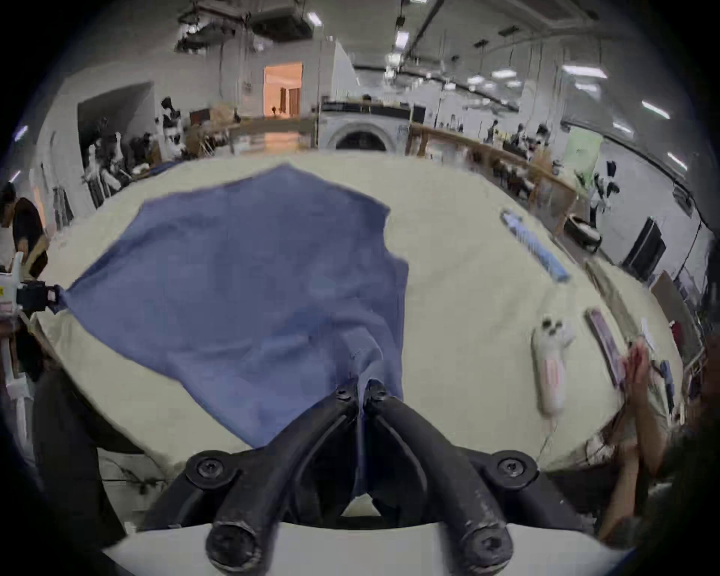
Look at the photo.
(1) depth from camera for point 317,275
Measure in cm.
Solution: About 24.1cm.
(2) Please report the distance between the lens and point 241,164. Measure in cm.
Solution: 65.1cm from the camera.
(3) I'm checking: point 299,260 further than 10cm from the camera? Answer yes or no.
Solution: yes
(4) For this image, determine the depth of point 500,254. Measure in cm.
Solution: It's about 34.3cm away.
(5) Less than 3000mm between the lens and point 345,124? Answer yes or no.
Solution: yes
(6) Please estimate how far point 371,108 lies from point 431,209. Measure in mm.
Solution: Roughly 1110mm in a straight line.
